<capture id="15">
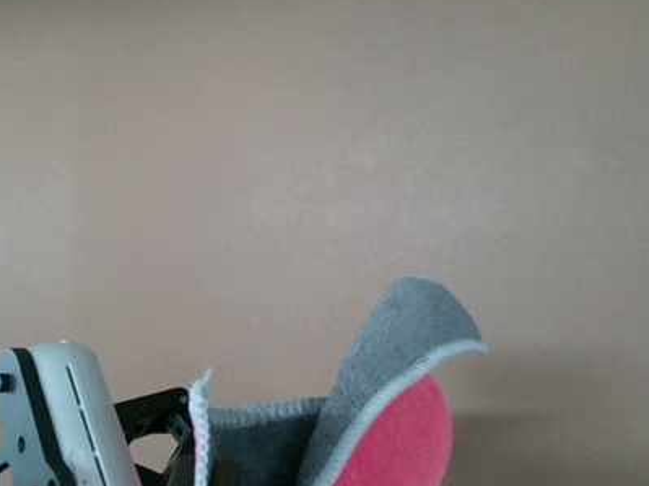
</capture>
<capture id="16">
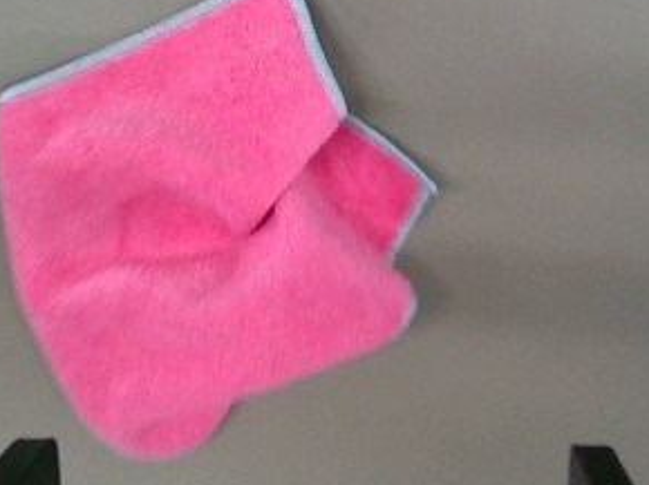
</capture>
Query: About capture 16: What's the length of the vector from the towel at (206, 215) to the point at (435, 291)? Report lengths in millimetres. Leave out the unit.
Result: 112
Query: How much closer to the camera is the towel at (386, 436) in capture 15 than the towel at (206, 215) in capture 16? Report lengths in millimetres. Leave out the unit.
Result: 182
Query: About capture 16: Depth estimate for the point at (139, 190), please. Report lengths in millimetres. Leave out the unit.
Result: 391
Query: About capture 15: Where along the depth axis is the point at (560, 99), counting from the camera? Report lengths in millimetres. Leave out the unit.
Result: 492
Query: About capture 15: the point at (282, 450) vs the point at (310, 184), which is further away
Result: point at (310, 184)
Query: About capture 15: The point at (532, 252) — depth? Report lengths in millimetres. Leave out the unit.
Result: 486
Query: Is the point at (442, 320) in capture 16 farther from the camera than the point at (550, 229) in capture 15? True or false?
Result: False
